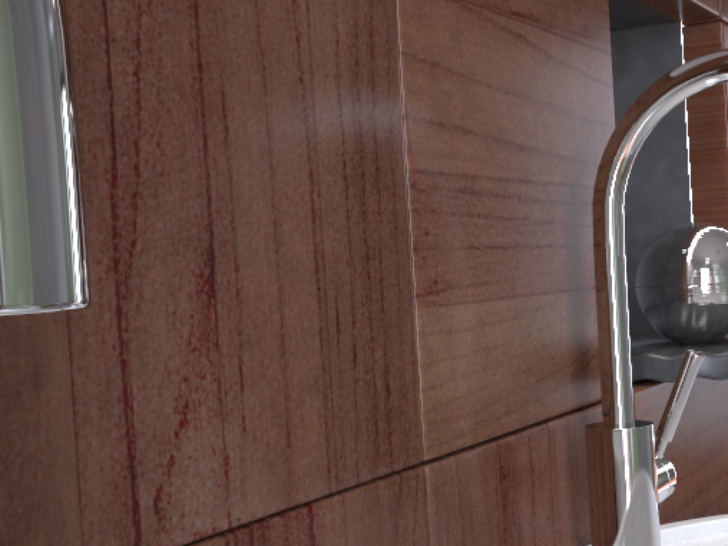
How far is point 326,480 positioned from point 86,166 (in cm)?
19

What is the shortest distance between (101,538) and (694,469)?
0.70 m

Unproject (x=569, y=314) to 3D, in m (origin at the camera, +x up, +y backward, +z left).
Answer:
(-0.03, -0.81, -0.13)

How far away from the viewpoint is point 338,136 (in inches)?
23.0

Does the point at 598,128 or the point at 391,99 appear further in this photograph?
the point at 598,128

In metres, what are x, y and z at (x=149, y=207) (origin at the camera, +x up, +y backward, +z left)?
(0.02, -0.47, 0.08)

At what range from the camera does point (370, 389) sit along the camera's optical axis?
60 cm

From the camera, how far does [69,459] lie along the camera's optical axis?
432 mm

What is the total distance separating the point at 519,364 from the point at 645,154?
0.54 metres

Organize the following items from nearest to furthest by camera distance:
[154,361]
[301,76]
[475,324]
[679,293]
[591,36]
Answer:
[154,361] → [301,76] → [475,324] → [591,36] → [679,293]

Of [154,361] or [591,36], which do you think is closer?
[154,361]

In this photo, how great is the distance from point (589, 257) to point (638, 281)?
0.19 m

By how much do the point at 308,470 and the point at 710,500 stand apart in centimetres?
62

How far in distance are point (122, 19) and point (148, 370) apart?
125 mm

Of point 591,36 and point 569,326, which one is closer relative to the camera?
point 569,326

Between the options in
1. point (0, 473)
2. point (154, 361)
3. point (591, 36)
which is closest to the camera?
point (0, 473)

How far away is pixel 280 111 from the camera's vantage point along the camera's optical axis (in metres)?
0.55

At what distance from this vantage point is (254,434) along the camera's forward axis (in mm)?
518

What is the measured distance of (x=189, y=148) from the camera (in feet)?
1.62

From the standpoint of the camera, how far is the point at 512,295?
739 millimetres

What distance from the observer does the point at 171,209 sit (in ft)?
1.58

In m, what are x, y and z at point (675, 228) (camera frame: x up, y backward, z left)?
(0.04, -1.02, -0.25)

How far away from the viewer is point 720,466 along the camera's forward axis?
110 centimetres
